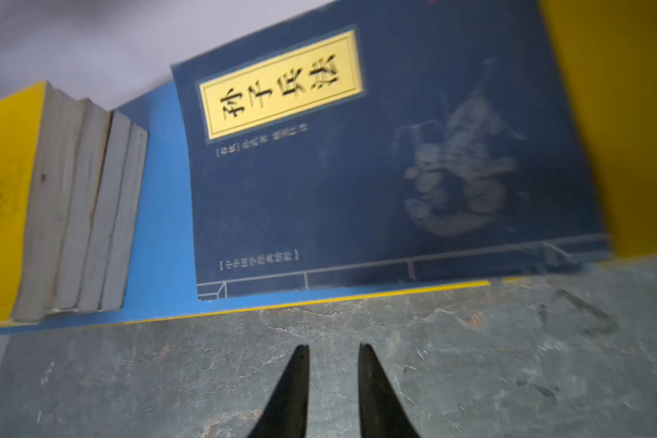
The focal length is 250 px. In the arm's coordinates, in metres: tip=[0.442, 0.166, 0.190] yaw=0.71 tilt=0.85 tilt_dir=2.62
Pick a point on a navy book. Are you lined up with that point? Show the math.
Navy book: at (389, 159)
Spot straight below the gripper: (392, 324)
Error right in the picture ≈ 0.027 m
Error up in the picture ≈ 0.077 m
Picture right, in the arm's axes = (cos(yaw), sin(yaw)) = (cos(0.71), sin(0.71)) = (0.758, 0.652)
Picture up, in the arm's axes = (-sin(yaw), cos(yaw)) = (-0.652, 0.758)
Move = error right · picture right + error up · picture up = 0.027 · (0.758, 0.652) + 0.077 · (-0.652, 0.758) = (-0.030, 0.076) m
Goal = tip + move = (0.442, 0.166) + (-0.030, 0.076) = (0.412, 0.242) m
Distance to move = √((-0.030)² + 0.076²) = 0.082 m
Lined up (within 0.02 m)? 0.082 ≥ 0.02, so no
